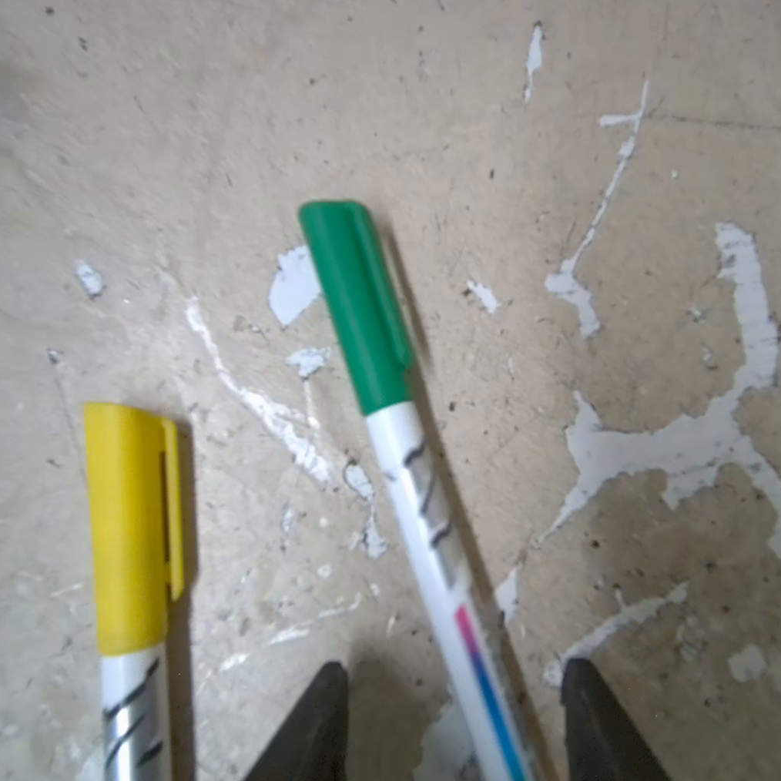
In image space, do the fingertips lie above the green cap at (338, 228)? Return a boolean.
false
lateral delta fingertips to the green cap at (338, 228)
left by 2 centimeters
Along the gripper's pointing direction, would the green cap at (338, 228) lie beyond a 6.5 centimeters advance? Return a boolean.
false
